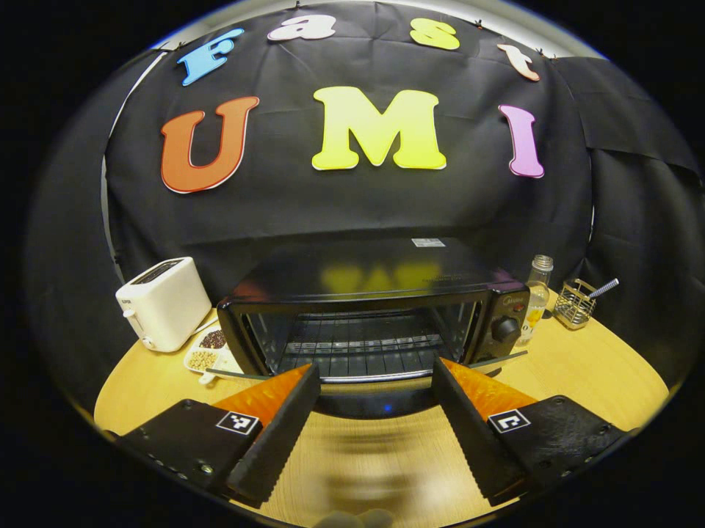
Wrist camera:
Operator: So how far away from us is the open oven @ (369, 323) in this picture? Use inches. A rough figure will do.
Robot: It's about 14 inches away.
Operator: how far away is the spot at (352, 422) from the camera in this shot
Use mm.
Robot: I'd estimate 224 millimeters.
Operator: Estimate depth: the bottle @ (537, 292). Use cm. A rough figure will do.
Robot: Its depth is about 27 centimeters.
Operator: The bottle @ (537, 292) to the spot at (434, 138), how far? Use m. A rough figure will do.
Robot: Around 0.46 meters.
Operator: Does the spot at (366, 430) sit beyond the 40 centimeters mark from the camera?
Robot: no
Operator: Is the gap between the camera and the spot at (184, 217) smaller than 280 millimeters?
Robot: no
